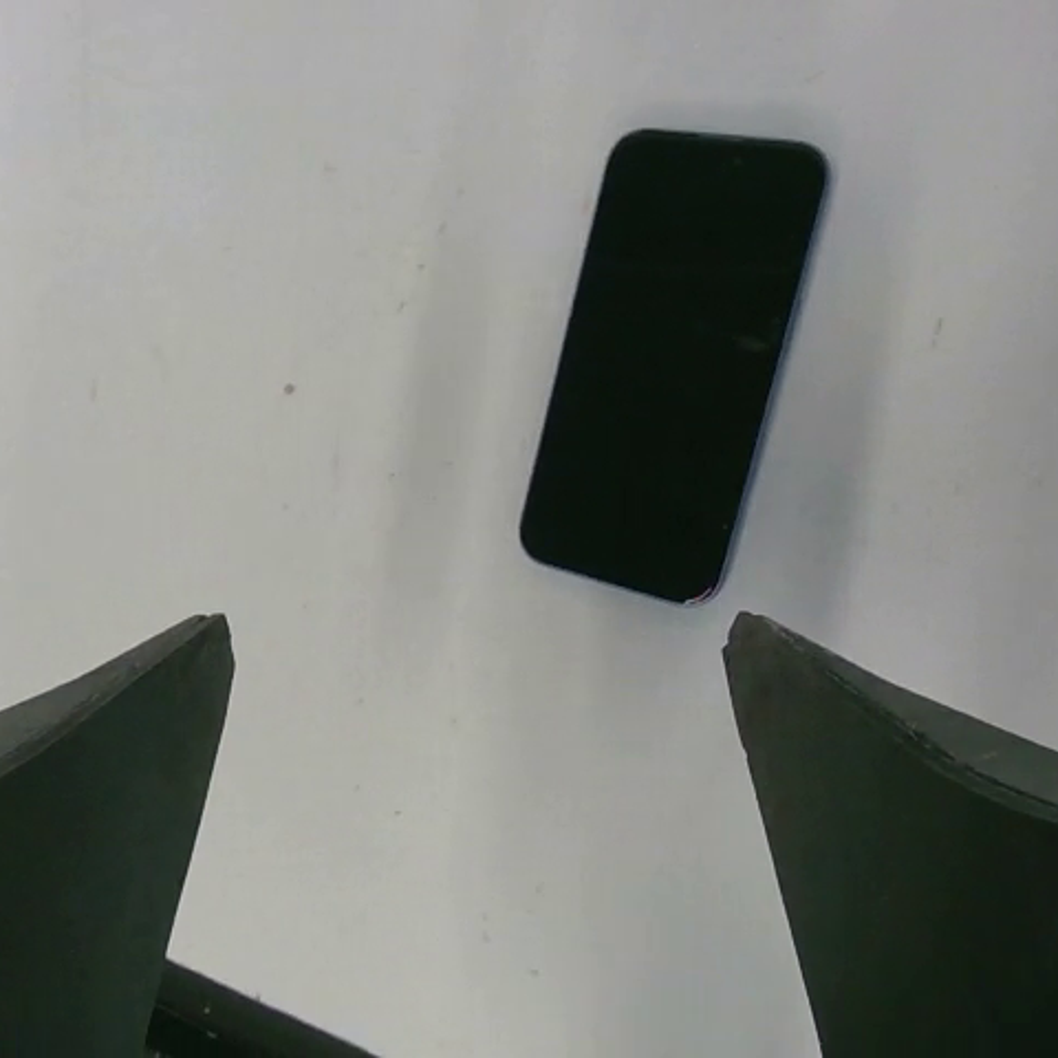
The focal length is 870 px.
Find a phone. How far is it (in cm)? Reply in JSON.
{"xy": [706, 219], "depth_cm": 27.0}
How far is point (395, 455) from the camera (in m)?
0.32
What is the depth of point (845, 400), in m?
0.26
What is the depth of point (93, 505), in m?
0.38
